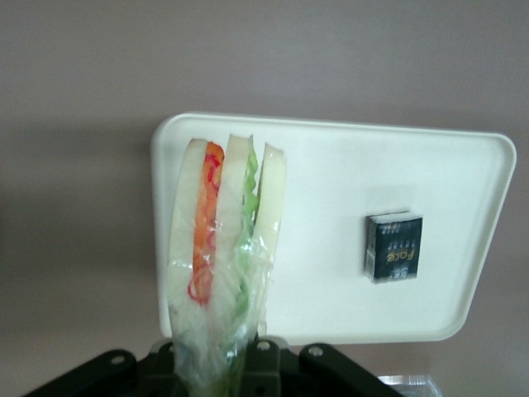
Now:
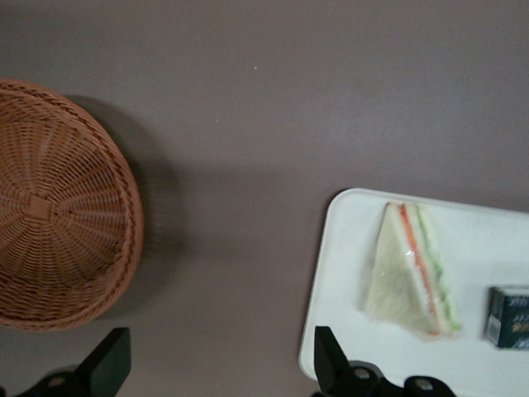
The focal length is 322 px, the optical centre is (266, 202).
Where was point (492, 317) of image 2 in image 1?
[369, 248]
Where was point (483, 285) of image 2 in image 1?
[358, 215]
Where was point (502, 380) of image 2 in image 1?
[385, 311]
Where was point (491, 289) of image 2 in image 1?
[366, 217]
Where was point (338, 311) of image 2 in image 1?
hidden
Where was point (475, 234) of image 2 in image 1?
[342, 157]
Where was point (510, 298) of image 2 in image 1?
[382, 226]
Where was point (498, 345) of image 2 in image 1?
[375, 278]
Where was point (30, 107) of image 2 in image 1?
out of view
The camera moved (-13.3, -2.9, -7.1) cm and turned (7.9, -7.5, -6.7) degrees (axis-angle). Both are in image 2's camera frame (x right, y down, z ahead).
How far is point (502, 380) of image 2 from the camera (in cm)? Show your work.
Same point in image 1: (385, 311)
Lens distortion: small
Corrected for the turn = (385, 311) rotated by (-7.9, 7.5, 6.7) degrees = (427, 390)
Parallax in x = 427 - 502 = -75 px
Pixels from centre = 427 - 266 = 161 px
Depth = (focal length * move right - pixels from centre * move ahead) / parallax = (322 * (-13.3) - 161 * (-7.1)) / (-75) = (-4282.6 - (-1143.1)) / (-75) = -3139.5 / (-75) = 41.9 cm
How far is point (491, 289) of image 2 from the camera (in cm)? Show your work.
Same point in image 1: (366, 217)
Lens distortion: small
Corrected for the turn = (366, 217) rotated by (-7.9, 7.5, 6.7) degrees = (412, 279)
Parallax in x = 412 - 491 = -79 px
Pixels from centre = 412 - 266 = 146 px
Depth = (focal length * move right - pixels from centre * move ahead) / parallax = (322 * (-13.3) - 146 * (-7.1)) / (-79) = (-4282.6 - (-1036.6)) / (-79) = -3246 / (-79) = 41.1 cm
